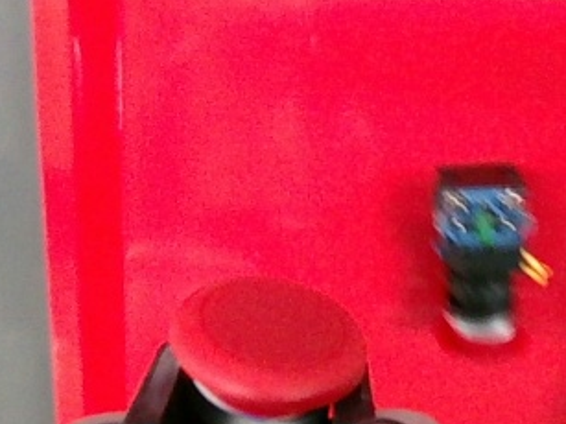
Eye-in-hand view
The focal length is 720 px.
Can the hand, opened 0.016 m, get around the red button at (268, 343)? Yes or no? No.
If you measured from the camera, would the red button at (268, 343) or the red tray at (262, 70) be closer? red button
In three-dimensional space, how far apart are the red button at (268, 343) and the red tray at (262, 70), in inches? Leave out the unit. 6.6
